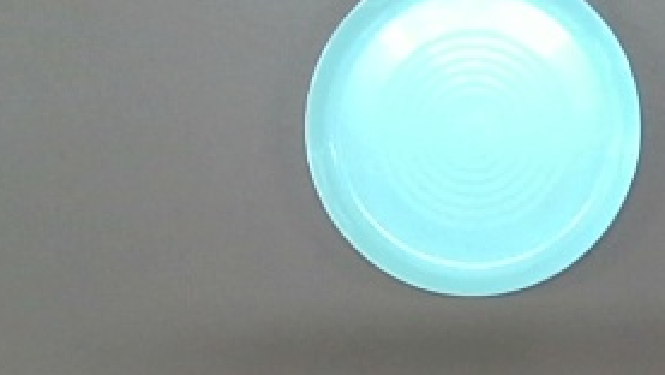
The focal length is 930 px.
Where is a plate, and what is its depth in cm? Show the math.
Pixel: (476, 128)
Opposite edges: (306, 127), (639, 127)
Size in pixels = 639 - 306 = 333 px
Real size: about 18.5 cm
Distance from the camera = focal length * real size / size in pixels = 930 * 18.5 / 333 = 51.7 cm
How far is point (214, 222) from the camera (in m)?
0.539
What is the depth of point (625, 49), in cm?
52.1
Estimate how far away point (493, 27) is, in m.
0.518
